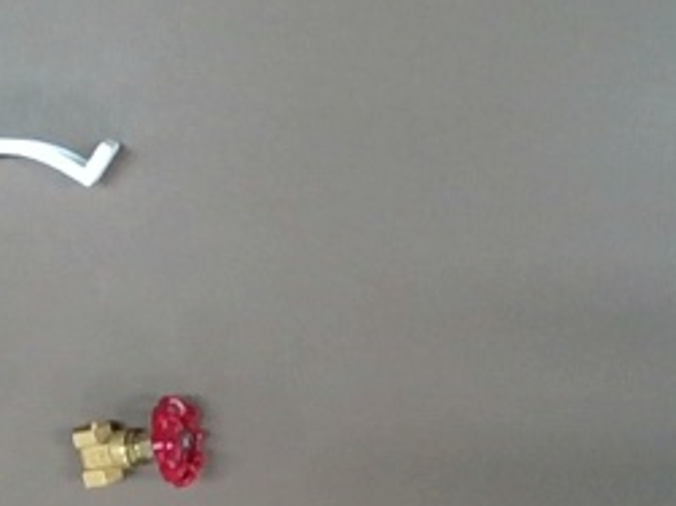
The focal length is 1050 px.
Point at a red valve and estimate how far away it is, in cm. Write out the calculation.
Position in the image: (176, 423)
Endpoints: (177, 396), (177, 485)
Size in the image = 485 - 396 = 89 px
Actual size ≈ 5.0 cm
Depth = focal length * actual size / size in the image = 1050 * 5.0 / 89 = 59.0 cm
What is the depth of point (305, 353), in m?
0.611
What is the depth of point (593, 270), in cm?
58.9
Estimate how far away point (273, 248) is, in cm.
60.4
